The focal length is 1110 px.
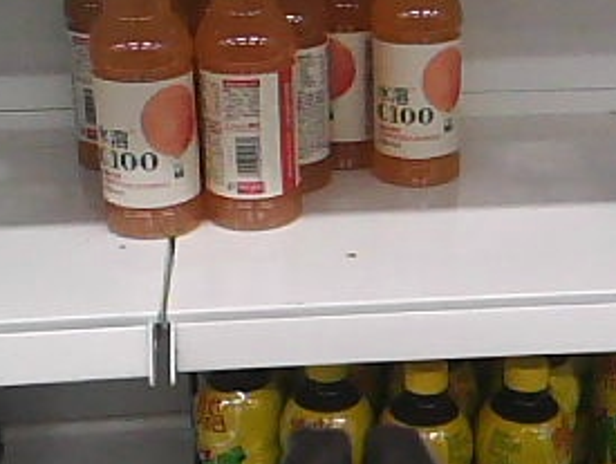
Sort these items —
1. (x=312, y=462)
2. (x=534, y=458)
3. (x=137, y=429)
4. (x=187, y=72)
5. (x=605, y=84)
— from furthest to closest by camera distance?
(x=137, y=429) → (x=605, y=84) → (x=534, y=458) → (x=187, y=72) → (x=312, y=462)

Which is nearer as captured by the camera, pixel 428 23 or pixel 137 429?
pixel 428 23

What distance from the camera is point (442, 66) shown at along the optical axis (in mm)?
752

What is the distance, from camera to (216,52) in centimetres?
67.9

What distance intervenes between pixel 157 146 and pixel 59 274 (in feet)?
0.32

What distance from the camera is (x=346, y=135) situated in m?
0.81

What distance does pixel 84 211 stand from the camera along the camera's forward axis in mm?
754

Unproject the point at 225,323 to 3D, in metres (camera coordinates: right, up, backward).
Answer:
(-0.046, -0.051, -0.616)

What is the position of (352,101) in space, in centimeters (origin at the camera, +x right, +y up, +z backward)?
(3.2, 9.4, -79.8)

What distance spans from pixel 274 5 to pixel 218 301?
0.19m

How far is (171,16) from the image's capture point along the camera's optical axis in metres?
0.67

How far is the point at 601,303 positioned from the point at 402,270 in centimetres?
11.9

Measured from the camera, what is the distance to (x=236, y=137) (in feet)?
2.28

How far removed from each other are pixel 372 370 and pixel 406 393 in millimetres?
38

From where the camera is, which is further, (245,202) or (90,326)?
(245,202)

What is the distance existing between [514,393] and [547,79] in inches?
12.19

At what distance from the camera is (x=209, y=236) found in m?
0.71

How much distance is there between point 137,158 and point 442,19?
8.90 inches

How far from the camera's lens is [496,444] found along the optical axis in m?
0.74

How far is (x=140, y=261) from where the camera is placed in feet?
2.24

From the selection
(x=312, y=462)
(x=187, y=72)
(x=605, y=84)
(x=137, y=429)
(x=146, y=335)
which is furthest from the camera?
(x=137, y=429)

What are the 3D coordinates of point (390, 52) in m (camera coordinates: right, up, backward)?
(0.057, 0.123, -0.755)

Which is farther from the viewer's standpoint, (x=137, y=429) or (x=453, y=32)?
(x=137, y=429)
